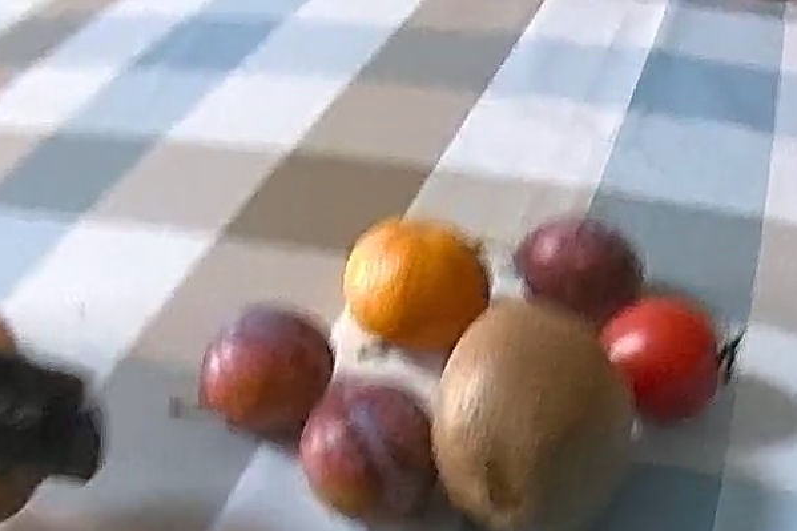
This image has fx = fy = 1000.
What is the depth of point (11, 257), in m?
0.367
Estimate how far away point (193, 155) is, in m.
0.408
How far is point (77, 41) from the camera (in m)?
0.517
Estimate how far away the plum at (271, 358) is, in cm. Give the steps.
True size ≈ 3.6 cm
Edge pixels: (237, 427), (295, 312)
Apparent size = √((295 - 237)² + (427 - 312)²) = 129 px
Distance from the camera = focal length × true size / apparent size = 1000 × 3.6 / 129 = 27.9 cm
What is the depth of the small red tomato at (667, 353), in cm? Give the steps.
True size ≈ 3.5 cm
Edge pixels: (638, 300), (699, 411)
Apparent size = √((699 - 638)² + (411 - 300)²) = 127 px
Distance from the camera = focal length × true size / apparent size = 1000 × 3.5 / 127 = 27.6 cm
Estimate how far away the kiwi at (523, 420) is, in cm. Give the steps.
True size ≈ 4.7 cm
Edge pixels: (436, 405), (630, 439)
Apparent size = √((630 - 436)² + (439 - 405)²) = 197 px
Distance from the camera = focal length × true size / apparent size = 1000 × 4.7 / 197 = 23.9 cm
